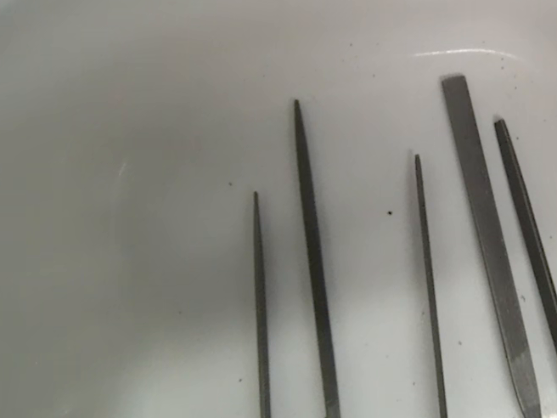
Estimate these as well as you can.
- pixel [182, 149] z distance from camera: 167 mm
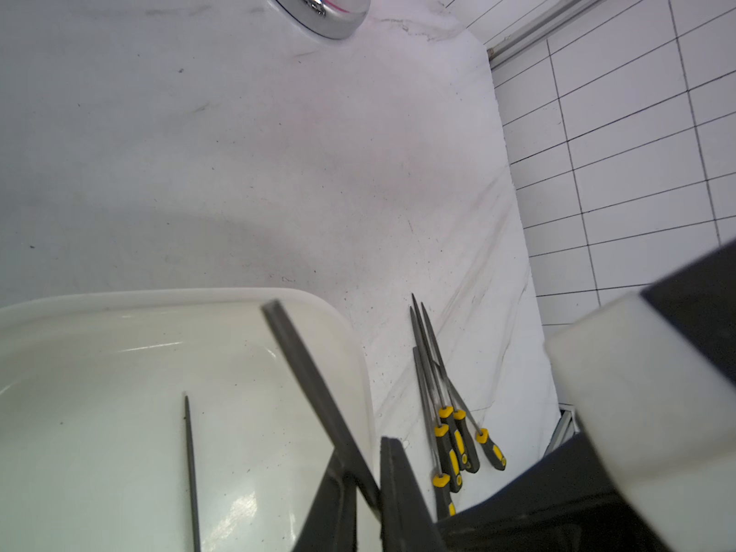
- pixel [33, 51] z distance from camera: 138 mm
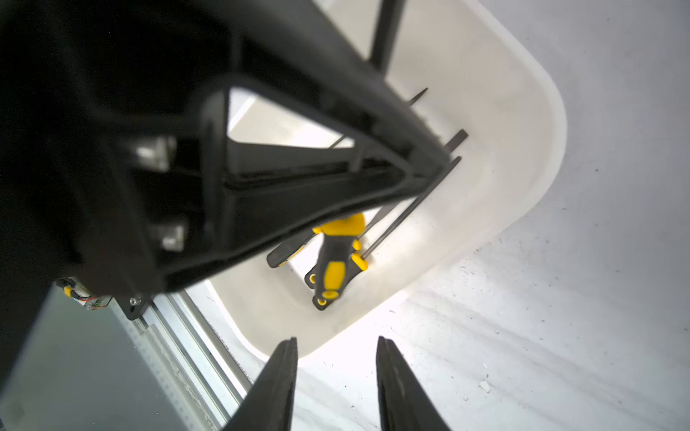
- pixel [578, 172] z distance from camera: 171 mm
